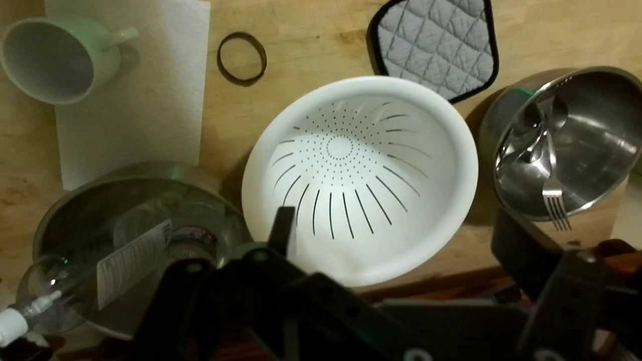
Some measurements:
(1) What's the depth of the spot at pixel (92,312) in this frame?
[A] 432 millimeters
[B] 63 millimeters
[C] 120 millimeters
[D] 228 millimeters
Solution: [A] 432 millimeters
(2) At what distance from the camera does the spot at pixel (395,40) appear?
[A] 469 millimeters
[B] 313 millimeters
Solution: [A] 469 millimeters
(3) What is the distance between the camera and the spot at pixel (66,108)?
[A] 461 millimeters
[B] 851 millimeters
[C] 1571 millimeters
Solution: [A] 461 millimeters
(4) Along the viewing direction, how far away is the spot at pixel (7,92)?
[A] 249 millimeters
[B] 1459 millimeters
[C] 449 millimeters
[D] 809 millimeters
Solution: [C] 449 millimeters
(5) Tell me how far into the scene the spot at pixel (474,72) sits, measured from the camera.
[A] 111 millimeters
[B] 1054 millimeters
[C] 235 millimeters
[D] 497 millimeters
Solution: [D] 497 millimeters
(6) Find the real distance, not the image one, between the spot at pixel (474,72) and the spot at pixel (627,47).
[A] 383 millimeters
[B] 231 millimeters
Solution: [B] 231 millimeters
